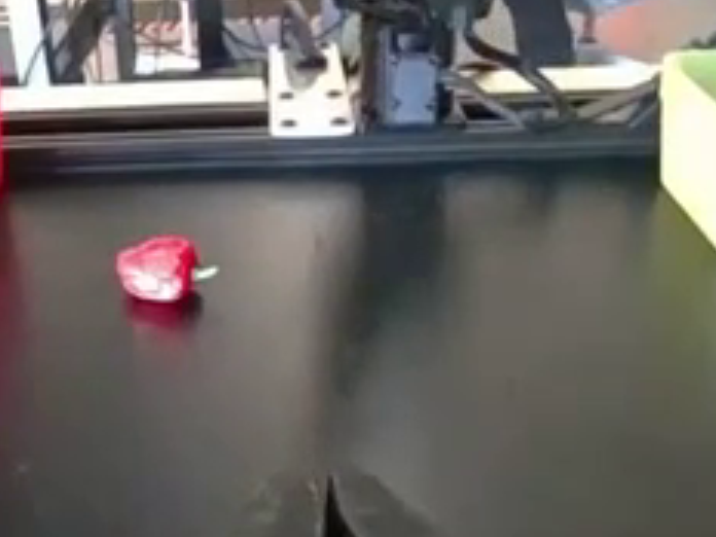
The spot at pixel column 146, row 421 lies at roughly 37.4cm from the camera.
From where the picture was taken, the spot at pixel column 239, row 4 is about 285.5cm away.
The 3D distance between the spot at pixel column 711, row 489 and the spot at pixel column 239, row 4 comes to 267.6cm.
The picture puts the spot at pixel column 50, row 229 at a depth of 52.4cm.
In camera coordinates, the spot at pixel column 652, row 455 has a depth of 36.3cm.
